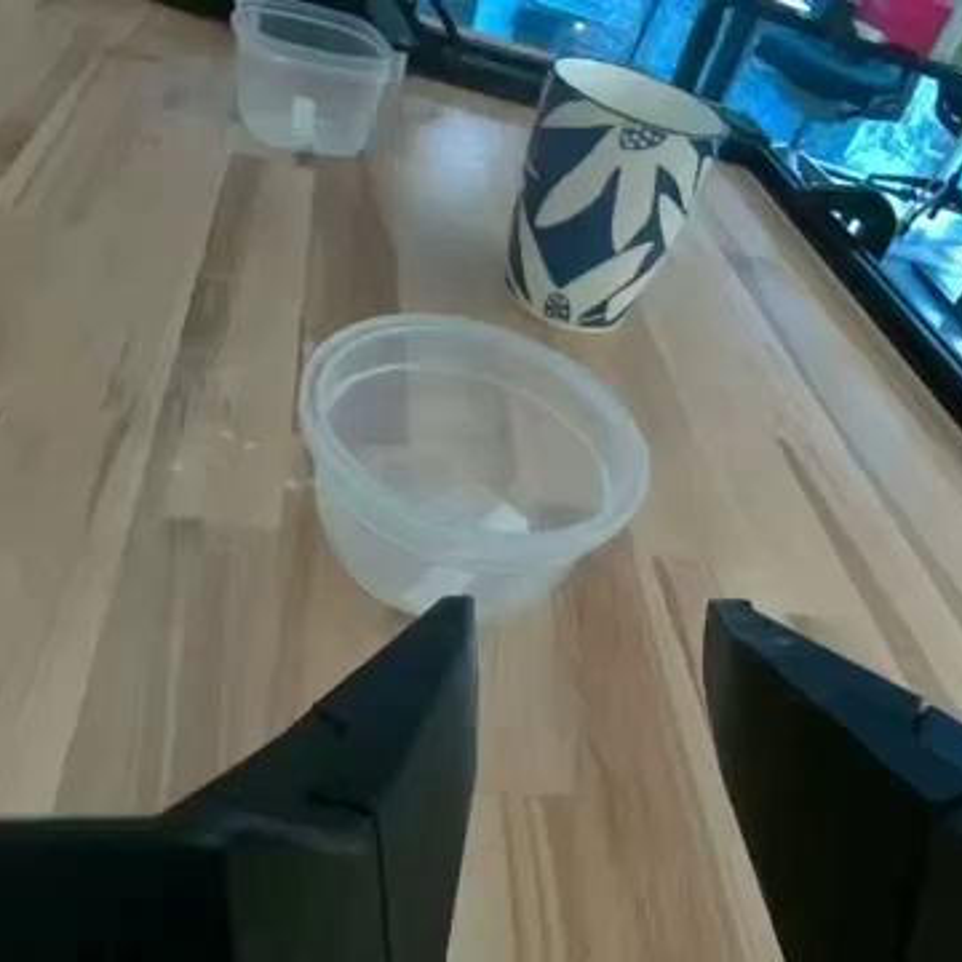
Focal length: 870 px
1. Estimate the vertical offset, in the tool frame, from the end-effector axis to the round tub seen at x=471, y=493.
Down 5.8 cm
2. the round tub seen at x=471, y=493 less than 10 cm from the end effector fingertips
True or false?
False
